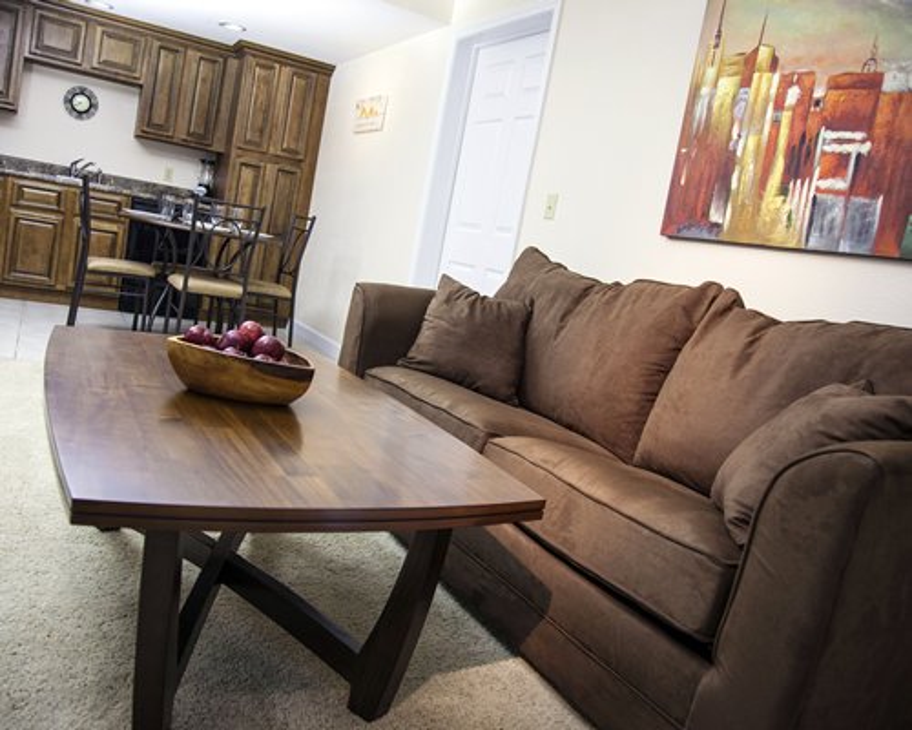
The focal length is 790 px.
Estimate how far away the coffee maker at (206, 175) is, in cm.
666.8
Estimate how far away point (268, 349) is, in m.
1.725
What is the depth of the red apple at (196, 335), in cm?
170.3
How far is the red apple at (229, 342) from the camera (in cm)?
170.7
